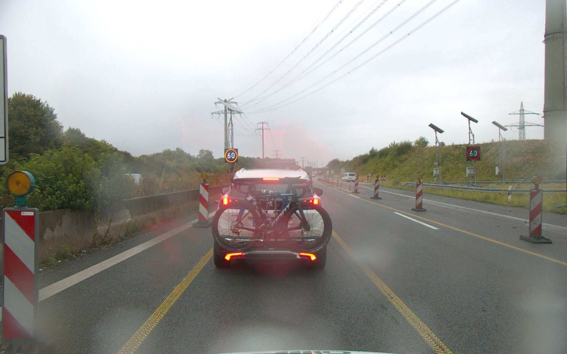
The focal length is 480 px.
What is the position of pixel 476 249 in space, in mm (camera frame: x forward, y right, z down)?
(9763, 3858, 1468)

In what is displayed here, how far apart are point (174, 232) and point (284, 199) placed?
627 centimetres

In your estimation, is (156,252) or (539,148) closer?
(156,252)

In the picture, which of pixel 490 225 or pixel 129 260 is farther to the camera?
pixel 490 225

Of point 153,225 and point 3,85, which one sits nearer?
point 3,85

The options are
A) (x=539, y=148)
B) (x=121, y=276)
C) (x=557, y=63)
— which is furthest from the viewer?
(x=557, y=63)

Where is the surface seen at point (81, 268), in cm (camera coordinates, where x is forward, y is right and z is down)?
(401, -174, 76)

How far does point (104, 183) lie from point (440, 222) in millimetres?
10182

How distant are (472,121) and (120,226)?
35543 mm

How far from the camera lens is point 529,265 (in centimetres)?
808

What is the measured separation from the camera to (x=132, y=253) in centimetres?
905

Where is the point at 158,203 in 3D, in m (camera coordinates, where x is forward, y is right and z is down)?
(14.62, -3.97, 0.85)

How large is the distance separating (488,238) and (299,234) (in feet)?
21.4

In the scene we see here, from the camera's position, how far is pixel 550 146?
6421 centimetres

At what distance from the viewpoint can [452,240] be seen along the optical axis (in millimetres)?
10974

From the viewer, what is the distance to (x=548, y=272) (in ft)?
25.0

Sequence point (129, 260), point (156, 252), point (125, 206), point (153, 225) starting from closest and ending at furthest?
point (129, 260)
point (156, 252)
point (125, 206)
point (153, 225)

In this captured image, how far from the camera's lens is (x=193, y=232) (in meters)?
13.1

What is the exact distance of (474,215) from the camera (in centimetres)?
1799

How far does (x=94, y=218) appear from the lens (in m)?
9.54

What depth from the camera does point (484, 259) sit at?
339 inches

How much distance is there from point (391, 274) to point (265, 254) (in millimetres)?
2145

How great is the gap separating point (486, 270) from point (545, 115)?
8124 cm
